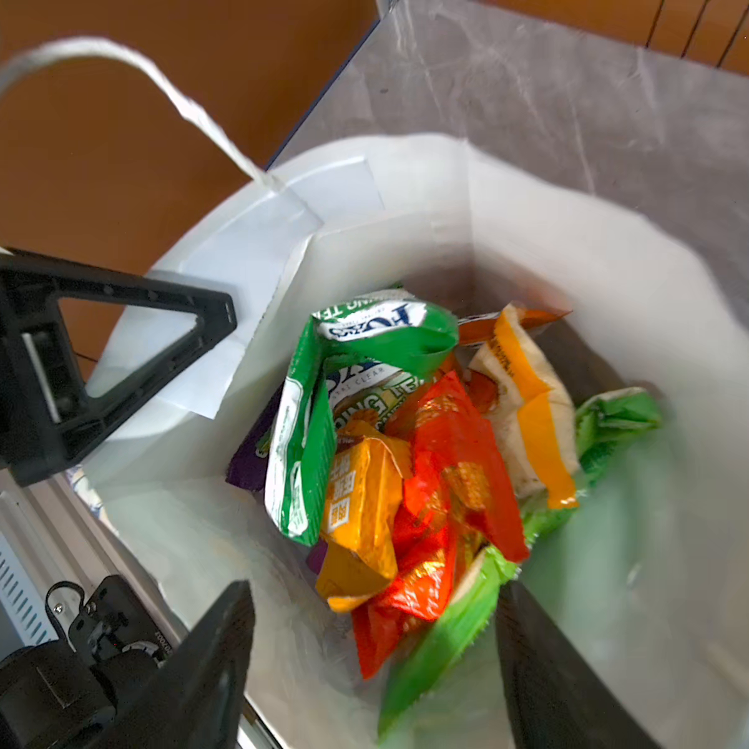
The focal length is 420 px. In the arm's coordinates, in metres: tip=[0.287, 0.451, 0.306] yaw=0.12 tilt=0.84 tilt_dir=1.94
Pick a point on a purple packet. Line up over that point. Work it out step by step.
Purple packet: pixel (248, 464)
Spot straight below the gripper: (423, 575)
Offset right in the picture: about -0.112 m
Offset up in the picture: about 0.048 m
Picture right, in the arm's axes = (cos(yaw), sin(yaw)) = (cos(0.12), sin(0.12)) = (0.993, 0.120)
Picture up, in the arm's axes = (-sin(yaw), cos(yaw)) = (-0.120, 0.993)
Move = offset right * picture right + offset up * picture up = -0.112 * (0.993, 0.120) + 0.048 * (-0.120, 0.993) = (-0.117, 0.034) m
Goal = tip + move = (0.287, 0.451) + (-0.117, 0.034) = (0.170, 0.485) m
Length of the move = sqrt((-0.117)^2 + 0.034^2) = 0.122 m
Already lined up (within 0.02 m)? 0.122 >= 0.02, so no
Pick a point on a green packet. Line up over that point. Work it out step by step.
Green packet: pixel (385, 326)
Spot straight below the gripper: (423, 575)
Offset right in the picture: about -0.006 m
Offset up in the picture: about 0.080 m
Picture right, in the arm's axes = (cos(yaw), sin(yaw)) = (cos(0.12), sin(0.12)) = (0.993, 0.120)
Picture up, in the arm's axes = (-sin(yaw), cos(yaw)) = (-0.120, 0.993)
Move = offset right * picture right + offset up * picture up = -0.006 * (0.993, 0.120) + 0.080 * (-0.120, 0.993) = (-0.016, 0.079) m
Goal = tip + move = (0.287, 0.451) + (-0.016, 0.079) = (0.271, 0.530) m
Length of the move = sqrt((-0.016)^2 + 0.079^2) = 0.081 m
Already lined up (within 0.02 m)? 0.081 >= 0.02, so no
